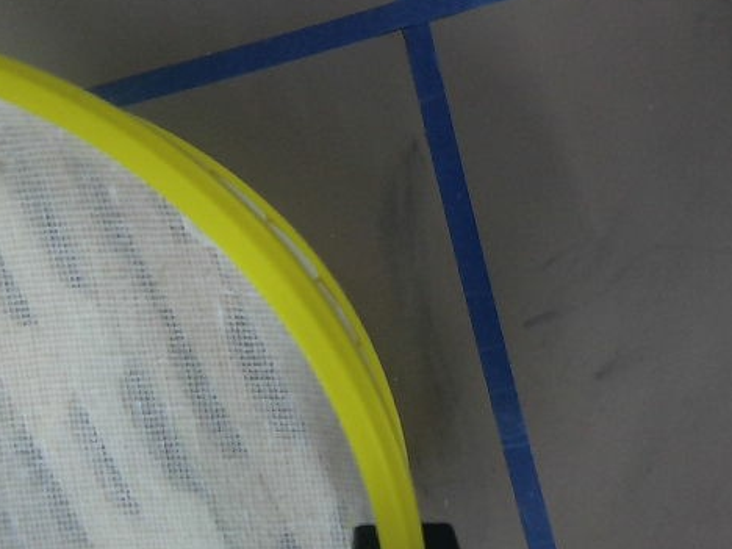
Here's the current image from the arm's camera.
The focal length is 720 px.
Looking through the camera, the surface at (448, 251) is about 0.26 m away.
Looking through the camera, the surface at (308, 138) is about 0.27 m away.
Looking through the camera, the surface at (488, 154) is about 0.26 m away.
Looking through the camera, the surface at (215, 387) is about 0.18 m away.
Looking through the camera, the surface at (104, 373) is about 0.18 m away.
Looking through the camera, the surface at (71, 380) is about 0.18 m away.
